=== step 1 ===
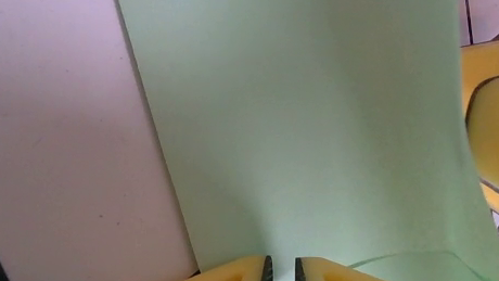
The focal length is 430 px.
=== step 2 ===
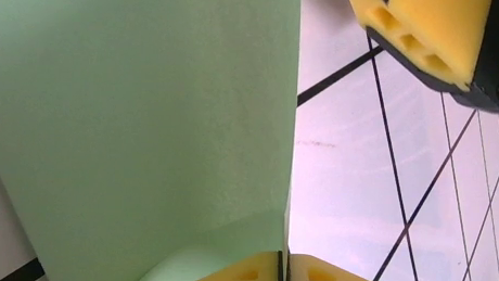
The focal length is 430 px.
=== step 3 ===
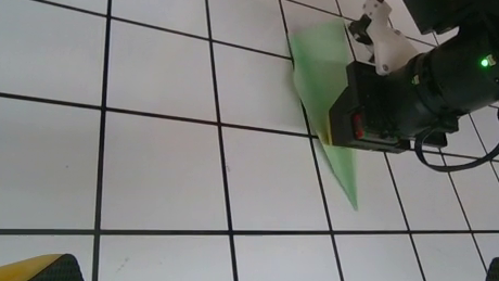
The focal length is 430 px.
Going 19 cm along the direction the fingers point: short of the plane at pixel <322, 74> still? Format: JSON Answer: {"estimate": true}
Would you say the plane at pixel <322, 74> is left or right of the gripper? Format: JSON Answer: {"estimate": "right"}
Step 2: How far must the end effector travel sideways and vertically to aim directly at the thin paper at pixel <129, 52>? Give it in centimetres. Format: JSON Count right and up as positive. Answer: {"right_cm": -3.6, "up_cm": 4.2}
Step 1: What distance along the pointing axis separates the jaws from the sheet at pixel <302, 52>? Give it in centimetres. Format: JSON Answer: {"estimate_cm": 3.9}
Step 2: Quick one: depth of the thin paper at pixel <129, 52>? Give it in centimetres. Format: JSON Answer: {"estimate_cm": 10.1}
